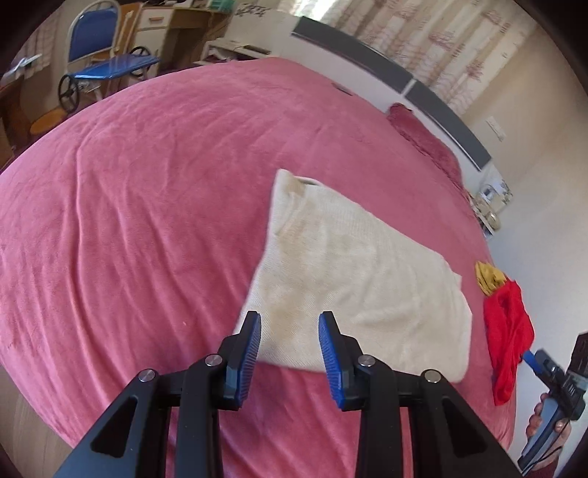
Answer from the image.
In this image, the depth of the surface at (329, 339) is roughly 96mm.
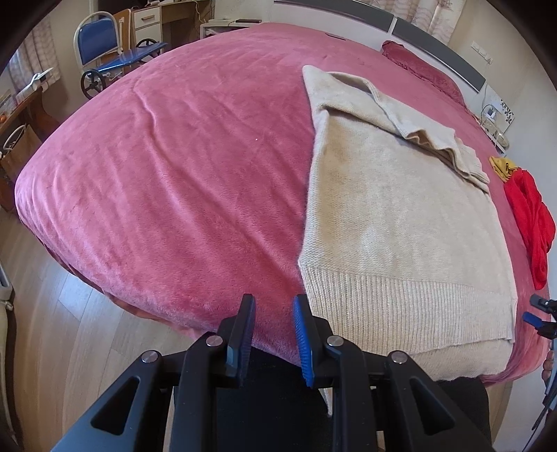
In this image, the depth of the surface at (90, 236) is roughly 152mm.
